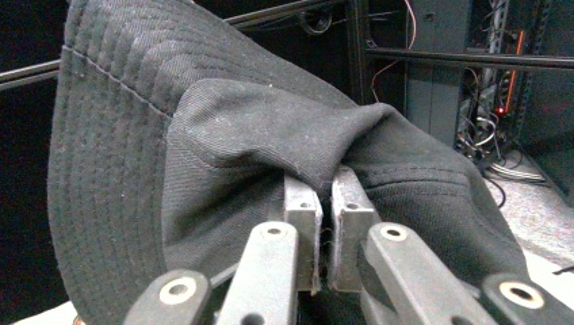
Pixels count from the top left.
> Length of the straight line joining the spot at column 504, row 52 and the cloth near column 324, row 197 in metres? Format: JSON
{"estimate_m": 1.9}
> Length of the straight line joining the spot at column 41, row 114 and the spot at column 326, row 60 in metres? Format: JSON
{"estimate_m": 1.1}
> Length of the straight line joining the spot at column 341, row 33 and the spot at column 363, row 39 in metres? Format: JSON
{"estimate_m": 0.1}
> Length of the straight line joining the spot at column 203, row 184 and the spot at column 519, row 76 in metres? Format: JSON
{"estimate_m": 1.9}
> Does the spot at column 326, row 60 appear deeper in the image than the cloth near column 324, row 197? Format: JSON
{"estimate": true}
> Which is farther from the spot the photo was taken from, the spot at column 41, row 114 or the spot at column 341, row 33? Format: JSON
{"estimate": "spot at column 341, row 33"}
> From the camera, how far is the spot at column 519, row 76 in metres? Format: JSON
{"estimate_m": 1.5}
> Quick one: depth of the spot at column 504, row 52 in metres? Format: JSON
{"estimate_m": 1.5}
